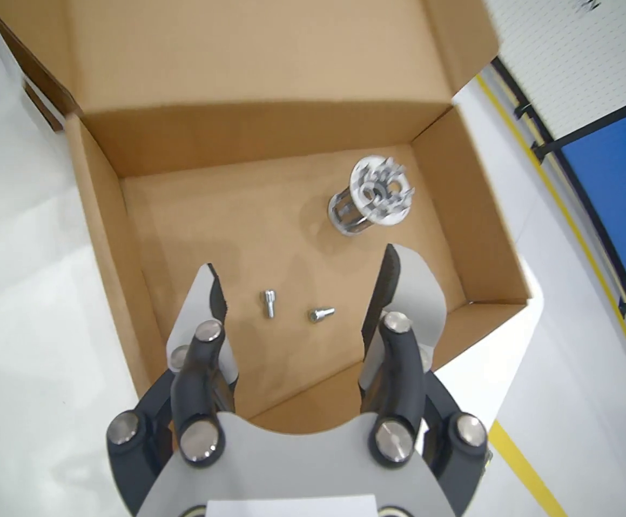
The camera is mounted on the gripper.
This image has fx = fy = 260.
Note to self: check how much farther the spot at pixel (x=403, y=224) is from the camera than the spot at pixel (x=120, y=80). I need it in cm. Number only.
13.8

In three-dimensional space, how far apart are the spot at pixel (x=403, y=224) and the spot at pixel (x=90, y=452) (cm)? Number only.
29.8

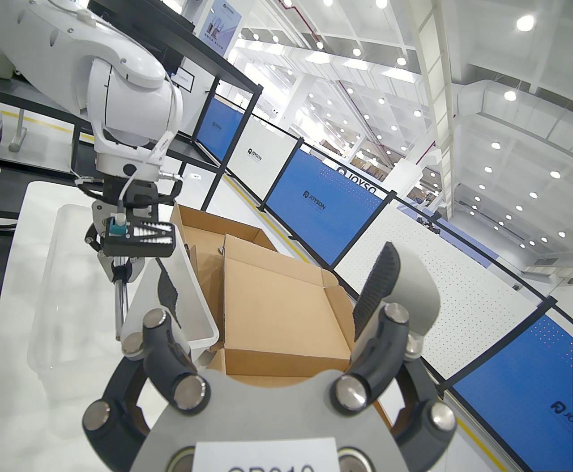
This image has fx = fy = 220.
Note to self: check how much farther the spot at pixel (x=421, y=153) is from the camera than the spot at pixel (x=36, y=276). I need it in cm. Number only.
386.3

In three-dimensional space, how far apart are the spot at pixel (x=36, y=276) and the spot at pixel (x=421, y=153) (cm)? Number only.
530.5

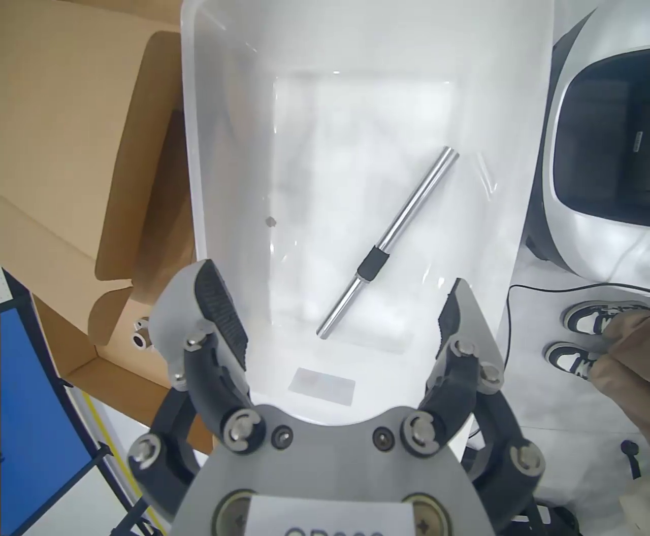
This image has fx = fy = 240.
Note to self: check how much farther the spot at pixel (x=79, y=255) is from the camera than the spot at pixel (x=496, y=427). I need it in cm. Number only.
13.5

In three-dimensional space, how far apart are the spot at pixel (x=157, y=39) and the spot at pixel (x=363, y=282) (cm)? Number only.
24.6

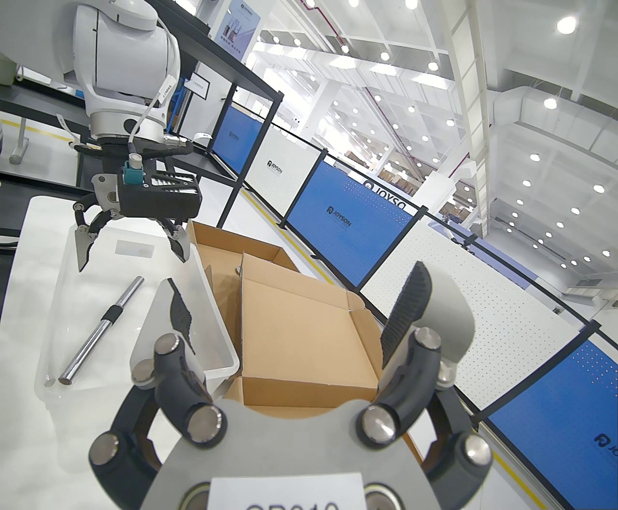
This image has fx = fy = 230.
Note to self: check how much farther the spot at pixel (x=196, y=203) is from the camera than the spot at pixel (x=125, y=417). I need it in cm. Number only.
16.3

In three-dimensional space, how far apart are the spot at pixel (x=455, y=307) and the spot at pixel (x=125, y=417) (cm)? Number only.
10.9

